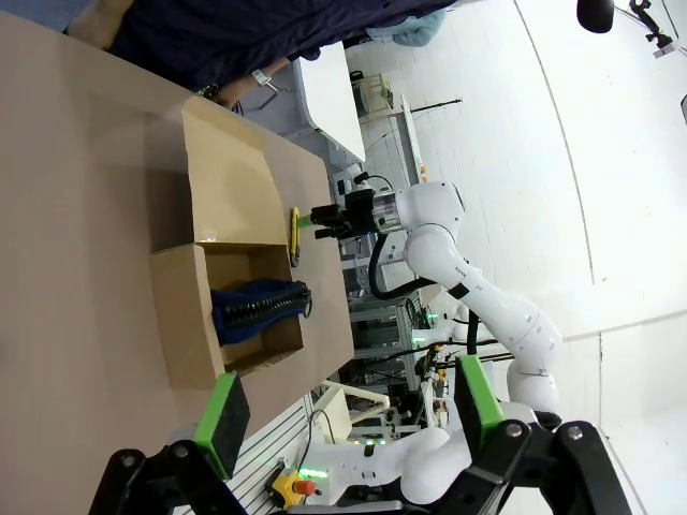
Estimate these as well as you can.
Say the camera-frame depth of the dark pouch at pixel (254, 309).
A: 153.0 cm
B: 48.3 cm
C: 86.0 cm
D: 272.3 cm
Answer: B
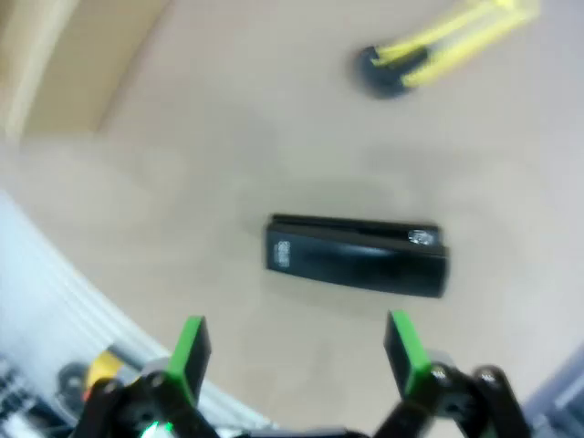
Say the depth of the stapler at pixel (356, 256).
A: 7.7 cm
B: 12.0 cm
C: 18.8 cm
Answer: C
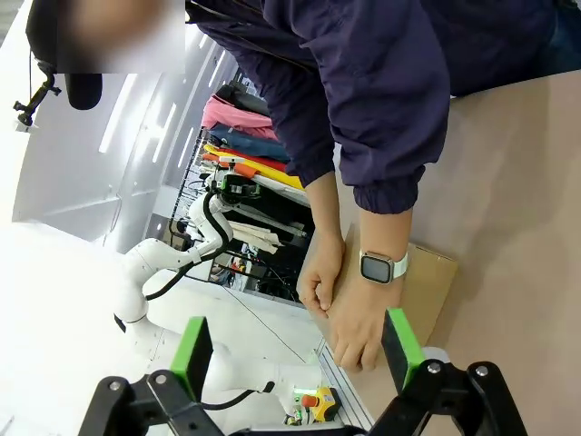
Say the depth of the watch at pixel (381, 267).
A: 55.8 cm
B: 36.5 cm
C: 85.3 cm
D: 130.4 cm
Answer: B
